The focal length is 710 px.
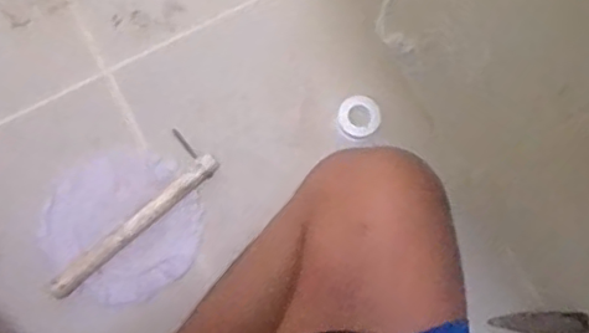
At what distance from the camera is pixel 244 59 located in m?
0.850

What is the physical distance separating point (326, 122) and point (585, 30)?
0.341 metres

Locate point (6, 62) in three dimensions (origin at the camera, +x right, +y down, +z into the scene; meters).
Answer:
(-0.367, -0.132, 0.908)

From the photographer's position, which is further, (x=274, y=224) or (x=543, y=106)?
(x=543, y=106)

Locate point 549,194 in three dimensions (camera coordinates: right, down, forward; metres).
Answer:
(0.306, 0.033, 0.846)

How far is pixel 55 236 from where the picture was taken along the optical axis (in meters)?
0.796

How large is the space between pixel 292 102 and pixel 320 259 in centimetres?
25.0

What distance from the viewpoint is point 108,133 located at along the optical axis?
2.724 feet

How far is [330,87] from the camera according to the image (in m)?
0.832

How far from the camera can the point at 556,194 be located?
2.779 ft

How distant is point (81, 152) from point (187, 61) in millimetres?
164

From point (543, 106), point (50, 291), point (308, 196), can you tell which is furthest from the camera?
point (543, 106)

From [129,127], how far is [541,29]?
0.511 m

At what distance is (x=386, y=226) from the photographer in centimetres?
65.3

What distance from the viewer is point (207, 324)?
0.706 metres

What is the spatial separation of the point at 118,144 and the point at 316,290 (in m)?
0.324

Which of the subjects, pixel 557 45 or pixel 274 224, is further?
pixel 557 45

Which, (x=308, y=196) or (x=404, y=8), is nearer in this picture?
(x=308, y=196)

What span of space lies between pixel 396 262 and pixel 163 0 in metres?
0.443

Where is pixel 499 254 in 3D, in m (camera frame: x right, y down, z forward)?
(0.238, 0.102, 0.825)

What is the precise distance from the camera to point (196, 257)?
31.65 inches

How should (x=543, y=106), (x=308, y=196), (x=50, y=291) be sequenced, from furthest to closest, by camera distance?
(x=543, y=106), (x=50, y=291), (x=308, y=196)

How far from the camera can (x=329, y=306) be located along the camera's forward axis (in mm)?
632
